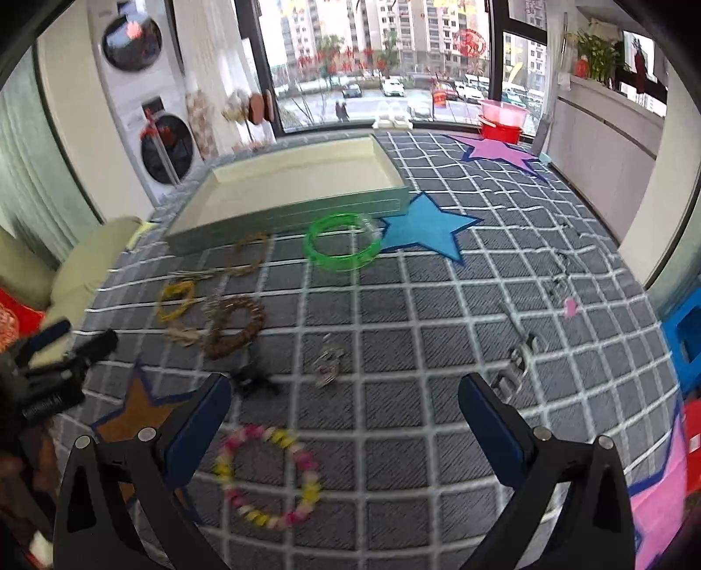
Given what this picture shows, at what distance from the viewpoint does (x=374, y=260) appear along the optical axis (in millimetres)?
241

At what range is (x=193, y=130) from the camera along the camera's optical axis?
140.6 centimetres

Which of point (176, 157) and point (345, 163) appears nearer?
point (345, 163)

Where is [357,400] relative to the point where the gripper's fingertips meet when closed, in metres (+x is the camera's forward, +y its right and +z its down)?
(0.035, 0.008, 0.028)

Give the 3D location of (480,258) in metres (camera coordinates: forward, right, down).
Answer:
(0.229, 0.129, -0.038)

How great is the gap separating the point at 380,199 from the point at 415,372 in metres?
0.178

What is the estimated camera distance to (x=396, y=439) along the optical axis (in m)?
0.144

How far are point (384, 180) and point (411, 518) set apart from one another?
0.362 meters

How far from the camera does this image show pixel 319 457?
0.142 metres

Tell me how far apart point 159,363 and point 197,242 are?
148mm

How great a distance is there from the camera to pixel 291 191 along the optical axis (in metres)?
0.339

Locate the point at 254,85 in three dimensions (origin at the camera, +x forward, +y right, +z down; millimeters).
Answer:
(1448, -655, -1581)

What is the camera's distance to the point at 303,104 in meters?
1.691

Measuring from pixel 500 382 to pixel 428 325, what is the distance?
2.72 inches

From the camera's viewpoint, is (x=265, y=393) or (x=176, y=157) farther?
(x=176, y=157)

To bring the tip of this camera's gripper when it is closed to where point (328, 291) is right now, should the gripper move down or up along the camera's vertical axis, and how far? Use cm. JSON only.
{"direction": "up", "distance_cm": 4.3}

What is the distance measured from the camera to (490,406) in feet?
0.245

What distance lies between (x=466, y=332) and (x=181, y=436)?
0.186 m

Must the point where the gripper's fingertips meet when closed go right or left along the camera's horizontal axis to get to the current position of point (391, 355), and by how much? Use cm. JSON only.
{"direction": "right", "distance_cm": 3.2}

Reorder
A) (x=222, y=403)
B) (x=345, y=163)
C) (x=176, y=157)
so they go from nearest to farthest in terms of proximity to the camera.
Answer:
(x=222, y=403) < (x=345, y=163) < (x=176, y=157)

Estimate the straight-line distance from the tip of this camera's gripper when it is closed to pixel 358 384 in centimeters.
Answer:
4.6

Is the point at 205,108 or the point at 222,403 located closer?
the point at 222,403

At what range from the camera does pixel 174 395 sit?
6.90 inches

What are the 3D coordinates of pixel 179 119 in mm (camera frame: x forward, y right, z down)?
(1240, -1089, -1197)

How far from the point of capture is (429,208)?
28.7 centimetres

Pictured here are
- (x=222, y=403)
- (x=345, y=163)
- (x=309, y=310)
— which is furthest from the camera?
(x=345, y=163)

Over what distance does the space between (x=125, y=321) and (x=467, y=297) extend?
0.353 meters
